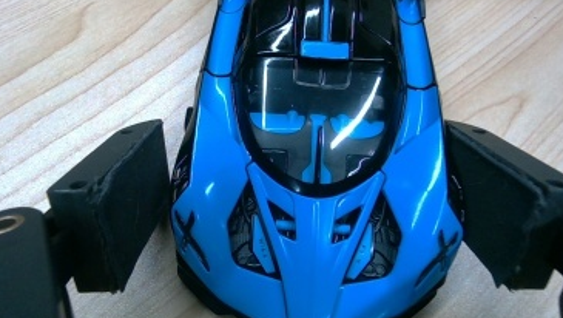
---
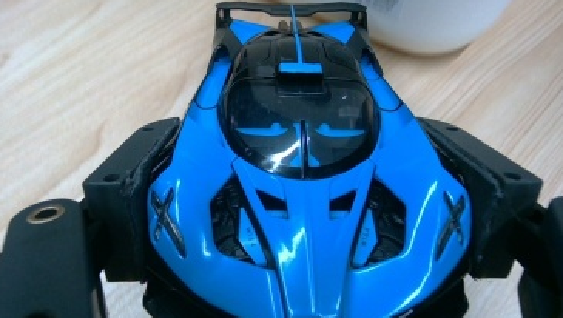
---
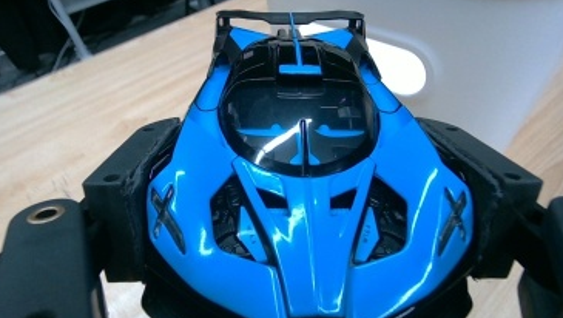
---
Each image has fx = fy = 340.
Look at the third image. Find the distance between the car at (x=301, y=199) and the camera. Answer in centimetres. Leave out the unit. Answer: 7
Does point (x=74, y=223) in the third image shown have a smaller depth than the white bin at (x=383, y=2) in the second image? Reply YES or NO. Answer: YES
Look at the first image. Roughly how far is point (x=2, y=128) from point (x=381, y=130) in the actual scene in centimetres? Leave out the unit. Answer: 12
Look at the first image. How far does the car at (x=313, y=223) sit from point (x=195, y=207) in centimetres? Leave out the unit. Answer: 3
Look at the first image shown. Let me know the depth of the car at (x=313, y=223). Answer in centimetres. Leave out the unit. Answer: 7
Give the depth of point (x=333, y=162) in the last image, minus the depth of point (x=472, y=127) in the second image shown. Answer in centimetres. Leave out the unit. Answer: -8
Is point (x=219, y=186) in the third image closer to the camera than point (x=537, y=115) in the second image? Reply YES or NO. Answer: YES
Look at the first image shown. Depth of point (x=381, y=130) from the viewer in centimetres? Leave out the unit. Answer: 8
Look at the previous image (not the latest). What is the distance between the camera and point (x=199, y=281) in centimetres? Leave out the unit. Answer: 6
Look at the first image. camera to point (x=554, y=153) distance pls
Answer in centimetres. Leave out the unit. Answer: 11
